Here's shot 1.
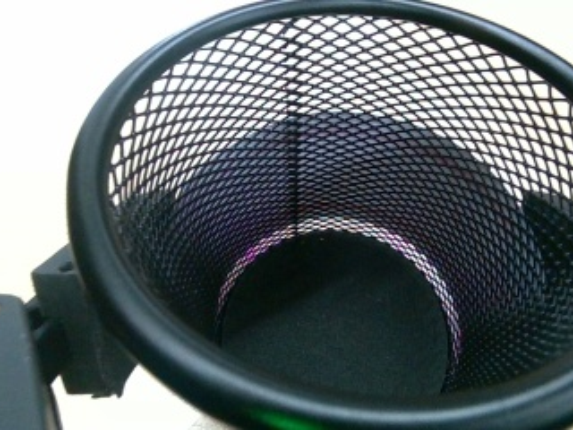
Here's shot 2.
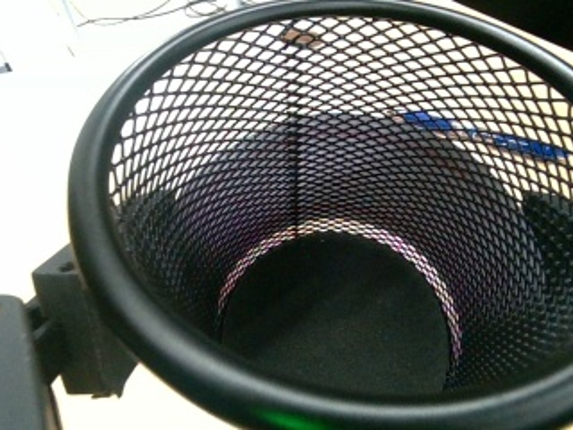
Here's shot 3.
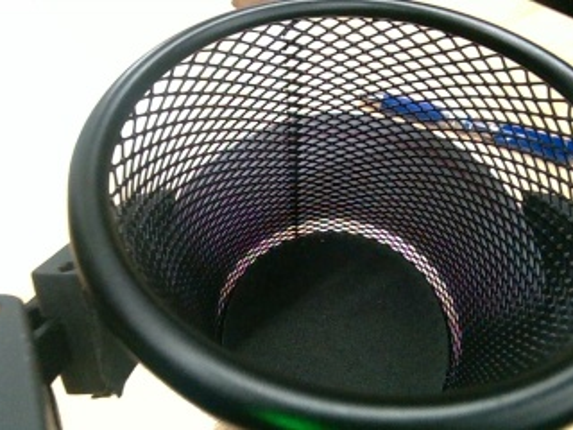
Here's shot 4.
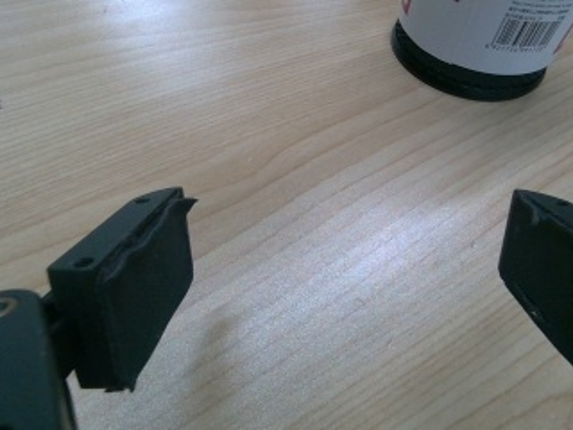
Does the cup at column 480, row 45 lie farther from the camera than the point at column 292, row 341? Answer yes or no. yes
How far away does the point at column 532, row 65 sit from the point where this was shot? 16.9 centimeters
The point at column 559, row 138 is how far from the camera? 16.9 centimeters
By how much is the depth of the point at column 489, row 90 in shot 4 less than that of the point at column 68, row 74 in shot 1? 6.5 centimeters
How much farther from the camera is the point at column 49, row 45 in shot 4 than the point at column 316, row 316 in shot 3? 5.9 centimeters
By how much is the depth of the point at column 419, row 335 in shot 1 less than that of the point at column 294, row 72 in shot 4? 6.1 centimeters
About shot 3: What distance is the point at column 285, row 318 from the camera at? 14.3 centimeters
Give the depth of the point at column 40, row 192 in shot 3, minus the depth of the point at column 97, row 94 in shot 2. -14.6 centimeters
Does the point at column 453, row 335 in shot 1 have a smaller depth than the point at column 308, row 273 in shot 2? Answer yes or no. yes
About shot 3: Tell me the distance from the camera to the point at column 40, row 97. 25.3 centimeters
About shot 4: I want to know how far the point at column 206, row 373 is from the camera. 11.9 centimeters
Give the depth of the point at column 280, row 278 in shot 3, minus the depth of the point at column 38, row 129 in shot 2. -16.3 centimeters
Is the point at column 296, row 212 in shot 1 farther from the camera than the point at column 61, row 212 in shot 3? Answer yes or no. no
